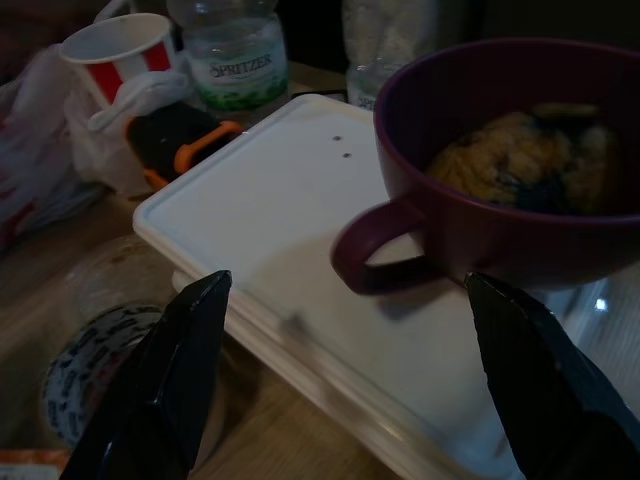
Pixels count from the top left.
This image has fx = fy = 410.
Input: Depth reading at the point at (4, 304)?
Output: Roughly 12 inches from the viewpoint.
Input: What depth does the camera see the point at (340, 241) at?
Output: Its depth is about 6 inches.
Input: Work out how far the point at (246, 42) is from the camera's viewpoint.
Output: The point at (246, 42) sits about 13 inches away.
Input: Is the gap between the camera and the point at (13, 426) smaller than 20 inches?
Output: Yep.
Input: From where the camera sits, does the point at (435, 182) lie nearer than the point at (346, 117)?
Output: Yep.
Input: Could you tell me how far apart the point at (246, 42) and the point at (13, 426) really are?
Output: 12 inches
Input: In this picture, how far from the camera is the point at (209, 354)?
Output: 4 inches or so.
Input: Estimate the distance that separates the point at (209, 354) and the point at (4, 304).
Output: It comes to 11 inches.
